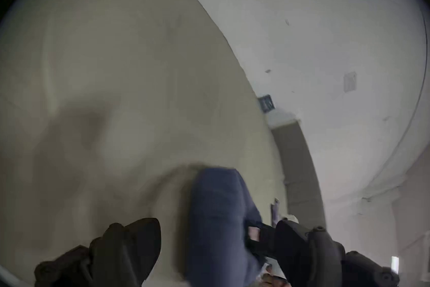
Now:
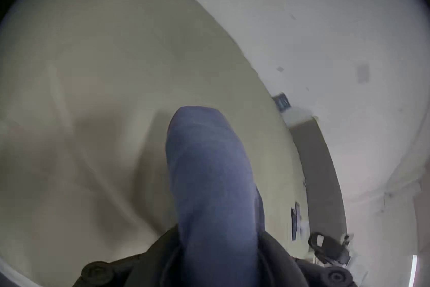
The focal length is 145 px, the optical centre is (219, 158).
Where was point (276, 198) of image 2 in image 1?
[256, 190]
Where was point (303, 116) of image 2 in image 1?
[286, 119]
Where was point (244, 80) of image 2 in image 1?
[230, 72]
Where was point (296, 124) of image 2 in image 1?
[278, 125]
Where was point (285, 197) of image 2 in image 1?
[266, 192]
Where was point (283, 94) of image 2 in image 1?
[268, 96]
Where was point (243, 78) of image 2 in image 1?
[230, 70]
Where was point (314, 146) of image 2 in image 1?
[296, 148]
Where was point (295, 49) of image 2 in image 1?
[284, 52]
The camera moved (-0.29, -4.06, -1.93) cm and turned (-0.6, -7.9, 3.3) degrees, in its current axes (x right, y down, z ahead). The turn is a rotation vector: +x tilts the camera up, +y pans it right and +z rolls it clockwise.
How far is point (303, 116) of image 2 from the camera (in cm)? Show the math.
In image 1: (286, 119)
Lens distortion: too large to triangulate
Depth ≈ 126.8 cm
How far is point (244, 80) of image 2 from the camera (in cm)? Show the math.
In image 1: (230, 72)
Lens distortion: too large to triangulate
Depth ≈ 49.6 cm
